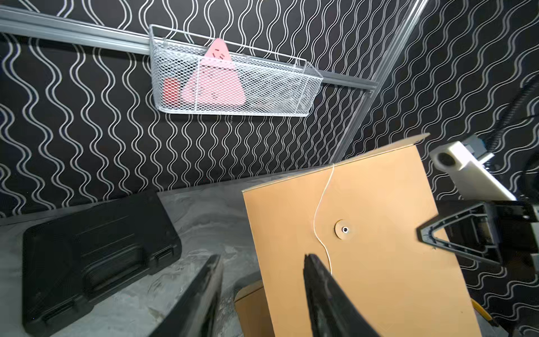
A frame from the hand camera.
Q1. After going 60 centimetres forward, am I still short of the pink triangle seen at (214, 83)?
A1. No.

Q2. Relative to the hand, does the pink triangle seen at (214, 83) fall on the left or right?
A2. Left.

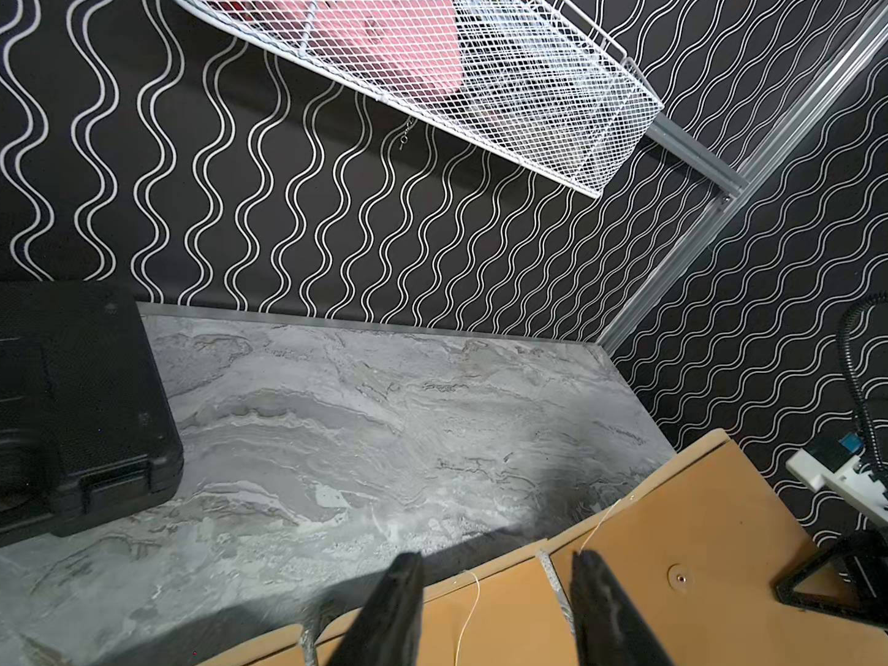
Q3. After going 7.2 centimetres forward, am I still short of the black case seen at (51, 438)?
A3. Yes.

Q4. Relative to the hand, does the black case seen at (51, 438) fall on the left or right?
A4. Left.

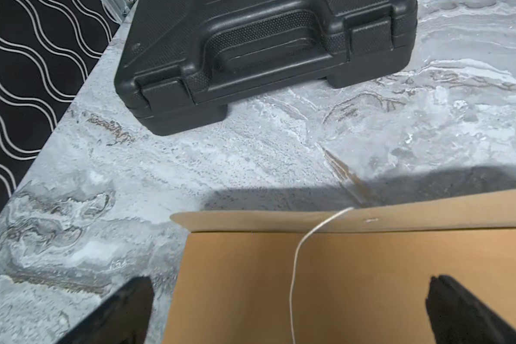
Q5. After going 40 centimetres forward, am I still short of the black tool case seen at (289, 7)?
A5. No.

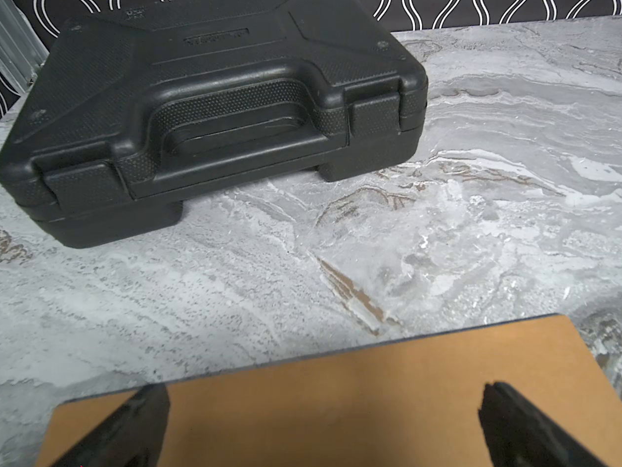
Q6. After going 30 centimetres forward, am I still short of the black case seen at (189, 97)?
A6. No.

